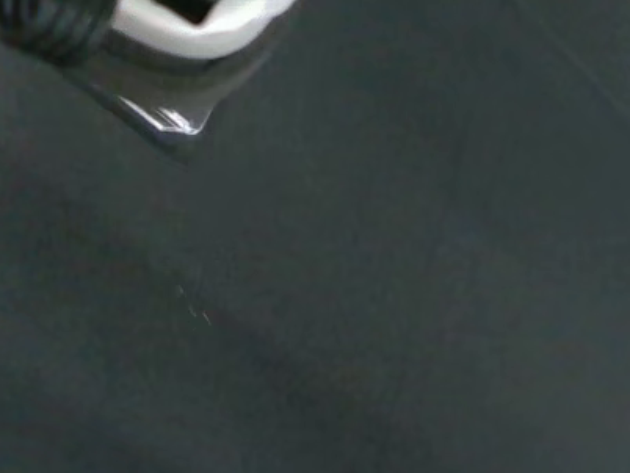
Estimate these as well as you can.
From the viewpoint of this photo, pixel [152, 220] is 0.382 m away.
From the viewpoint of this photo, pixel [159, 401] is 0.350 m away.
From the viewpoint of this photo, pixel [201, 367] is 0.367 m away.
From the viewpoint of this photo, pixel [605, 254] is 0.598 m away.
